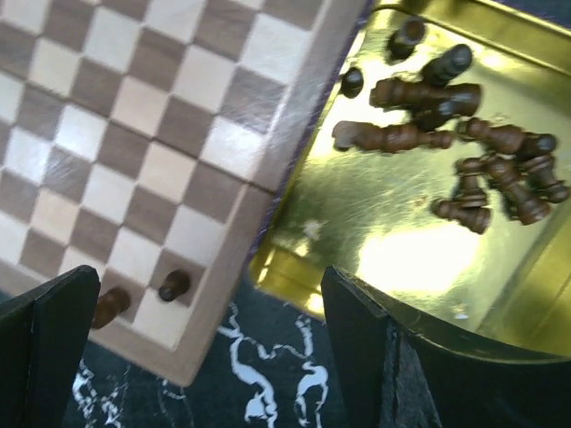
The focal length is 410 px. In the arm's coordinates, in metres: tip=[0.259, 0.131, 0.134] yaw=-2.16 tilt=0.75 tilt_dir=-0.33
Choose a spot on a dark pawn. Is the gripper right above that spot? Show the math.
Dark pawn: at (176, 283)
Spot straight below the gripper: (251, 233)
Gap right in the image ≈ -0.042 m
Gap up in the image ≈ -0.029 m
Image right, in the arm's axes = (cos(yaw), sin(yaw)) = (cos(-2.16), sin(-2.16)) = (-0.556, -0.831)
Image up, in the arm's axes = (-sin(yaw), cos(yaw)) = (0.831, -0.556)
Move = gap right × image right + gap up × image up = -0.042 × (-0.556, -0.831) + (-0.029) × (0.831, -0.556) = (-0.001, 0.051) m
Target = tip + move = (0.259, 0.131) + (-0.001, 0.051) = (0.258, 0.182) m
Length of the move = √((-0.001)² + 0.051²) = 0.051 m
Lined up (within 0.02 m)? 0.051 ≥ 0.02, so no
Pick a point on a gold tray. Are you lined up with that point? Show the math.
Gold tray: at (522, 283)
Spot straight below the gripper: (251, 233)
Gap right in the image ≈ 0.158 m
Gap up in the image ≈ -0.029 m
Image right, in the arm's axes = (cos(yaw), sin(yaw)) = (cos(-2.16), sin(-2.16)) = (-0.556, -0.831)
Image up, in the arm's axes = (-sin(yaw), cos(yaw)) = (0.831, -0.556)
Move = gap right × image right + gap up × image up = 0.158 × (-0.556, -0.831) + (-0.029) × (0.831, -0.556) = (-0.112, -0.115) m
Target = tip + move = (0.259, 0.131) + (-0.112, -0.115) = (0.147, 0.016) m
Length of the move = √((-0.112)² + (-0.115)²) = 0.161 m
Lined up (within 0.02 m)? 0.161 ≥ 0.02, so no
